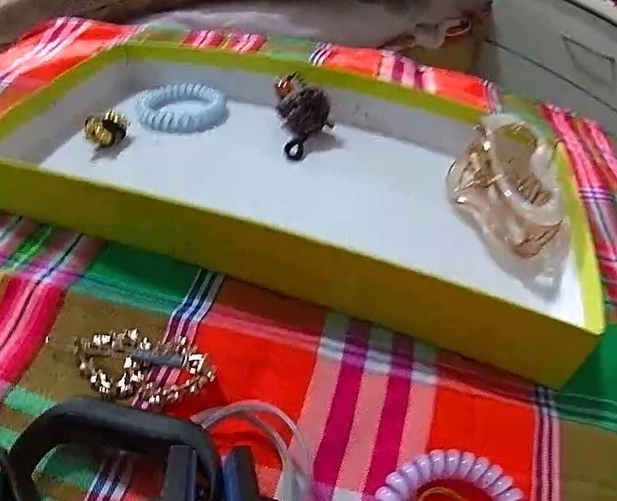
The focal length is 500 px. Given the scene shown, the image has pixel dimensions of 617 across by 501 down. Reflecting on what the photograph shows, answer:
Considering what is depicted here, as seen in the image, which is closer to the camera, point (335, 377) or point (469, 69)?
point (335, 377)

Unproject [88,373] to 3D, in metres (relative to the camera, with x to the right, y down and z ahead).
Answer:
(-0.073, 0.040, 0.151)

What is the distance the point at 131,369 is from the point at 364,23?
66.0 centimetres

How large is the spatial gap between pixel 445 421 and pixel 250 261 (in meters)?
0.089

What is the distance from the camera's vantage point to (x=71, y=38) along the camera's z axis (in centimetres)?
37.6

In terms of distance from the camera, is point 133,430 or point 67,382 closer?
point 133,430

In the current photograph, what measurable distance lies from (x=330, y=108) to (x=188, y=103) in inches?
3.58

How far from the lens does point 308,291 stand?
18.2cm

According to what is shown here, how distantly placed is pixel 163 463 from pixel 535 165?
21.2 centimetres

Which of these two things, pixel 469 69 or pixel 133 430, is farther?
pixel 469 69

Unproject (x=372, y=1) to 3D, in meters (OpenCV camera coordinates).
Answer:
(0.107, -0.364, 0.664)

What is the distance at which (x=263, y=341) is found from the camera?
16.9 centimetres

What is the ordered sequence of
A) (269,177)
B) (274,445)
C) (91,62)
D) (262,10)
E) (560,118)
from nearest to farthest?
(274,445) → (269,177) → (91,62) → (560,118) → (262,10)

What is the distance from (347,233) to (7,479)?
0.535 feet

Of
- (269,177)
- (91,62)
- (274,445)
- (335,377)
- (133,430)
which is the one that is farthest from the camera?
(91,62)

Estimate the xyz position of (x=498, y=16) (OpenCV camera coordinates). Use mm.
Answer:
(363, -434, 802)

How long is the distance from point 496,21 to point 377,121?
0.706m

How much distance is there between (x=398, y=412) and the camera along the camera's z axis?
15.8 cm

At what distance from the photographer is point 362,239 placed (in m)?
0.216

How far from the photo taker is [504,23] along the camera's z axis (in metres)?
0.801

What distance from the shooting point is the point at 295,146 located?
25.6 cm

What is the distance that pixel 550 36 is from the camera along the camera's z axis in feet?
2.460

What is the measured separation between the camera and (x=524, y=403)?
0.166 meters
